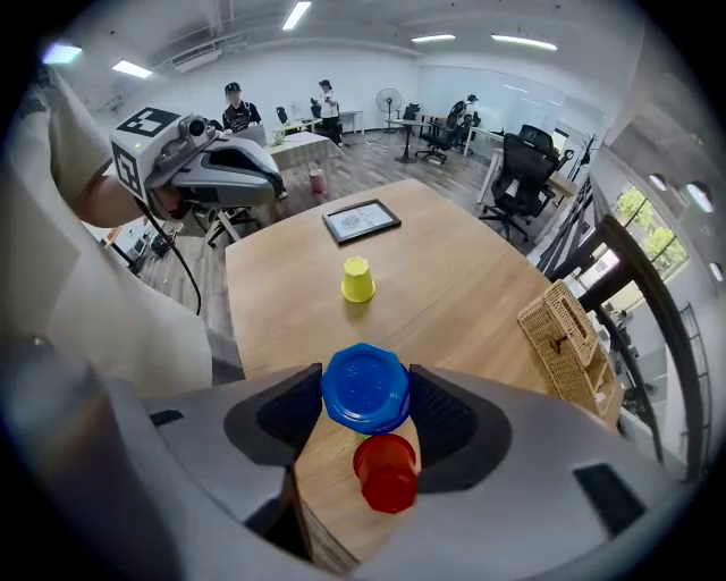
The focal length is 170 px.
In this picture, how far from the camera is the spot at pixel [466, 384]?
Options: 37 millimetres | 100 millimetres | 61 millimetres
61 millimetres
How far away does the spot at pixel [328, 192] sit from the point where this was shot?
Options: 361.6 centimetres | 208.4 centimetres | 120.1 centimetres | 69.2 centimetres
208.4 centimetres
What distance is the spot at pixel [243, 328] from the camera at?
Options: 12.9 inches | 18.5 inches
12.9 inches
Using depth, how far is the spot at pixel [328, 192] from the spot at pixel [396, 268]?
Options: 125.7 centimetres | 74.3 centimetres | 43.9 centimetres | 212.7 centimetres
212.7 centimetres
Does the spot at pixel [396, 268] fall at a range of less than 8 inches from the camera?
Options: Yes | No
No
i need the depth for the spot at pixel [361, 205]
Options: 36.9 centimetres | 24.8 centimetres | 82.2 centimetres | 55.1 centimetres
55.1 centimetres
